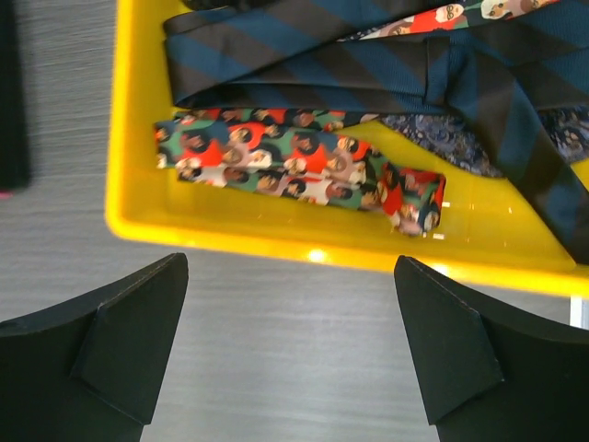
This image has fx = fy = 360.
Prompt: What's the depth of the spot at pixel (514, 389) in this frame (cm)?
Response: 7

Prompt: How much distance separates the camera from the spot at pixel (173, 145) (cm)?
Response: 27

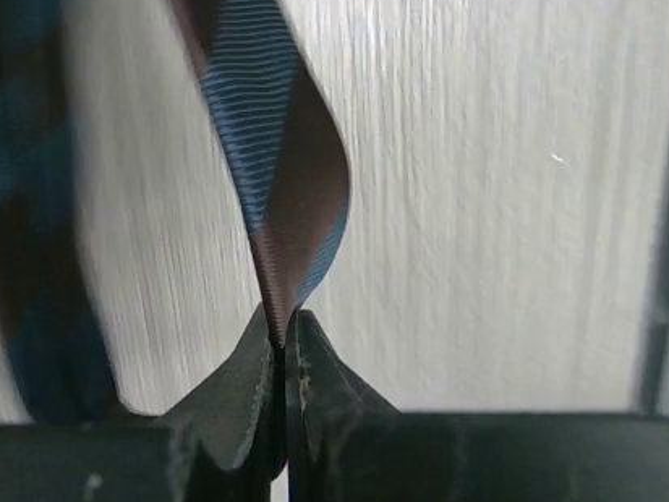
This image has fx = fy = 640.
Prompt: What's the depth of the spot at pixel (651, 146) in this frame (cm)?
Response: 28

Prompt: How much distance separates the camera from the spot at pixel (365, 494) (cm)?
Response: 4

